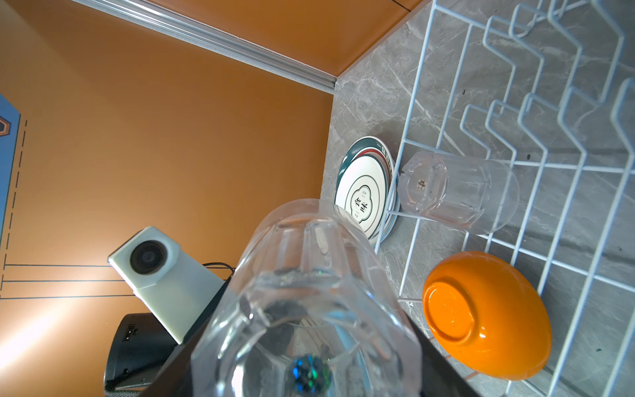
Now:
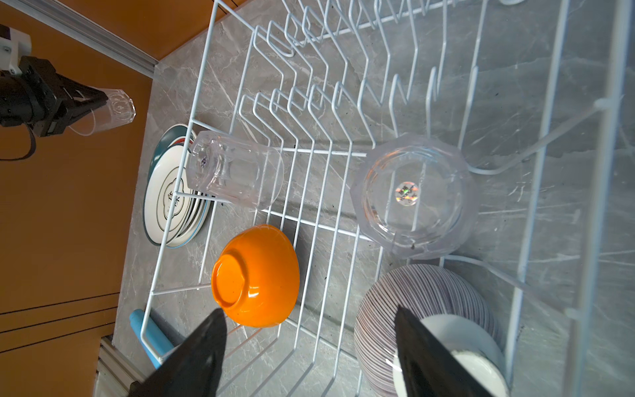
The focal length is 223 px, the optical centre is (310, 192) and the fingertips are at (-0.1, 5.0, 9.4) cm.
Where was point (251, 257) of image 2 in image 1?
[476, 292]
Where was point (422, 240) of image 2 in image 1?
out of view
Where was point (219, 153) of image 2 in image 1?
[445, 176]
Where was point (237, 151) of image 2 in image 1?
[462, 173]
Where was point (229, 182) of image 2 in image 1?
[448, 205]
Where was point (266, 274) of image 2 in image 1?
[498, 316]
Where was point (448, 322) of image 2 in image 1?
out of view
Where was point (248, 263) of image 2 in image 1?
[475, 300]
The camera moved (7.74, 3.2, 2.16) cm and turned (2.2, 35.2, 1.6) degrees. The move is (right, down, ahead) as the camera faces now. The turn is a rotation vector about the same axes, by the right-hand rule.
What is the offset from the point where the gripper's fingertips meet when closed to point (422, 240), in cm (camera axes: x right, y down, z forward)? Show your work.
In image 1: out of view, so can't triangulate
Estimated depth ≈ 12.1 cm
Right of the camera ≈ 6.1 cm
Down from the camera ≈ 2.4 cm
Offset = (right, down, depth) − fingertips = (6.1, 2.4, 12.1) − (-0.1, 5.0, 9.4) = (6.2, -2.6, 2.7) cm
If I closed now, would that point be between the fingertips? no
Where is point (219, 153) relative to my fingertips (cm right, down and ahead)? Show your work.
In image 1: (445, 176)
Lens distortion: small
Without the rotation = (445, 176) rotated by (-2.2, -35.2, -1.6) degrees = (294, 185)
Shift in x = 294 − 219 = 75 px
Pixels from centre = 294 − 310 = -16 px
Depth = (focal length × move right − pixels from centre × move ahead) / shift = (223 × 7.74 − (-16) × 2.16) / 75 = (1726.02 − (-34.56)) / 75 = 1760.58 / 75 = 23.5 cm
Right of the camera ≈ -9.5 cm
Down from the camera ≈ -3.9 cm
Offset = (right, down, depth) − fingertips = (-9.5, -3.9, 23.5) − (-0.1, 5.0, 9.4) = (-9.4, -8.9, 14.1) cm
If I closed now, would that point be between the fingertips? no
